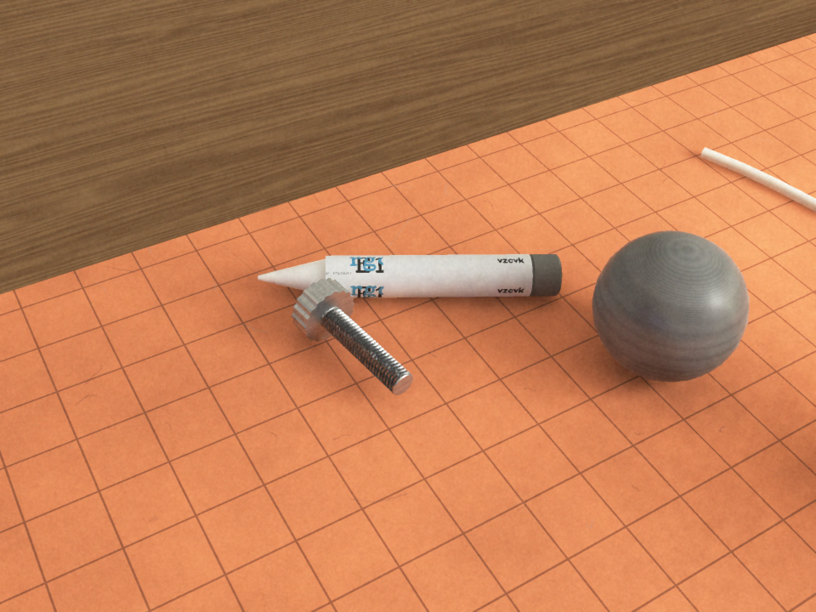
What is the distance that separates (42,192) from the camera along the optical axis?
1.408 metres

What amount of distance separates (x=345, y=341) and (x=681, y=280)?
4.84 inches

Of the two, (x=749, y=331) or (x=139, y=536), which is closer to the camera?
(x=139, y=536)

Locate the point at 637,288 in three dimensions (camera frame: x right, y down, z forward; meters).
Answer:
(0.081, -0.006, 0.324)

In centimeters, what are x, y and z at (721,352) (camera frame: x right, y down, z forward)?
(11.1, 1.6, 32.7)

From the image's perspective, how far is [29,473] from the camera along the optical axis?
1.031 feet

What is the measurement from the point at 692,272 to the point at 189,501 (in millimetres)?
189

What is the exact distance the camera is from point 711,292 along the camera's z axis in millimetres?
319

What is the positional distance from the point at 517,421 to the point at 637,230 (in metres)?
0.129

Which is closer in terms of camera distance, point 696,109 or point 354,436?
point 354,436

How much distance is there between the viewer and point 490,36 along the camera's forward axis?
181.1 centimetres

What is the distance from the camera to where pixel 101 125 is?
1.540m

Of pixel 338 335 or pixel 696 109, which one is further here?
pixel 696 109

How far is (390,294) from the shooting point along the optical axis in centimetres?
37.4

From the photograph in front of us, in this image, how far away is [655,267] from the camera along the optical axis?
0.323 meters

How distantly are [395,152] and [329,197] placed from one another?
1.115 metres

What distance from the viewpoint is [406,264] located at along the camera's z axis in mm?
372

